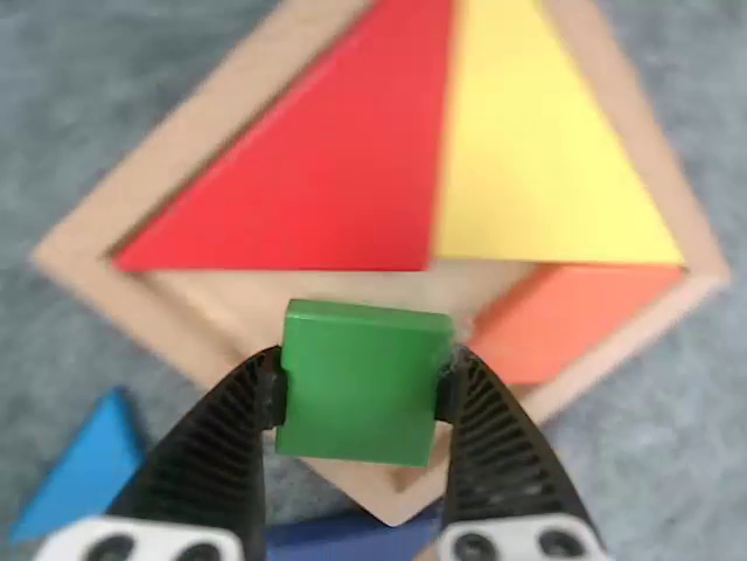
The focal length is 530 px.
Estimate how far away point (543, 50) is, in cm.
11.8
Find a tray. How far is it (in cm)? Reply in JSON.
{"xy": [88, 250], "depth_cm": 11.3}
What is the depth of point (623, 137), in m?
0.130
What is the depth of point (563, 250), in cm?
13.9
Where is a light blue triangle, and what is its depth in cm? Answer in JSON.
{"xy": [83, 468], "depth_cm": 13.5}
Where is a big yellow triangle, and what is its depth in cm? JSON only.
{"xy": [537, 152], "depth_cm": 12.8}
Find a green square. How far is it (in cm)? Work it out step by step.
Position in the image: (362, 352)
Endpoints: (286, 376), (437, 390)
Size in the image = √((437 - 286)² + (390 - 376)²) = 152 px
Actual size ≈ 3.5 cm
Depth = focal length · actual size / size in the image = 530 · 3.5 / 152 = 12.2 cm
